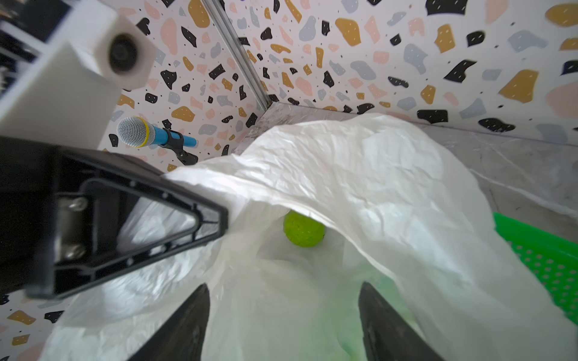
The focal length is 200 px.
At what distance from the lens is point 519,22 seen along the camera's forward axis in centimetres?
26.9

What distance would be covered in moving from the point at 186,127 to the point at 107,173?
1.867ft

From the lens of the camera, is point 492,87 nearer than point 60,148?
No

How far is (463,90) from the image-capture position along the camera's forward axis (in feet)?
1.199

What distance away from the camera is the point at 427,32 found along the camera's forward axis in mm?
334

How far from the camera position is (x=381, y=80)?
44.4 centimetres

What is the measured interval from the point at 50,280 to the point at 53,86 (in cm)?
8.6

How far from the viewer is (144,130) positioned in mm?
358

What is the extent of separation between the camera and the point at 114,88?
12.4cm

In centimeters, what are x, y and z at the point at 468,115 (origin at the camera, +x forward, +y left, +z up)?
(39.0, -35.5, 11.5)

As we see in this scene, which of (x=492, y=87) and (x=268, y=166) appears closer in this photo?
(x=268, y=166)

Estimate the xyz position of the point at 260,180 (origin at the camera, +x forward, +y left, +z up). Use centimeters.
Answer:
(12.1, 1.4, -0.1)

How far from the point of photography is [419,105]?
0.435 meters

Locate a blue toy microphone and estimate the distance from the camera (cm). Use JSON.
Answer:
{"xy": [147, 135], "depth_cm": 36.3}

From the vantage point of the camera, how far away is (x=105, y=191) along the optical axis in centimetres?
10.2

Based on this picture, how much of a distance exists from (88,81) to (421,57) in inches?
18.28

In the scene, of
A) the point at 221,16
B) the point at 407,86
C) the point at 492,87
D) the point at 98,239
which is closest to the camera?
the point at 98,239

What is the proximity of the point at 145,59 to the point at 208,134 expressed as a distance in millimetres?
567

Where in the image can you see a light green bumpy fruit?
(303, 229)
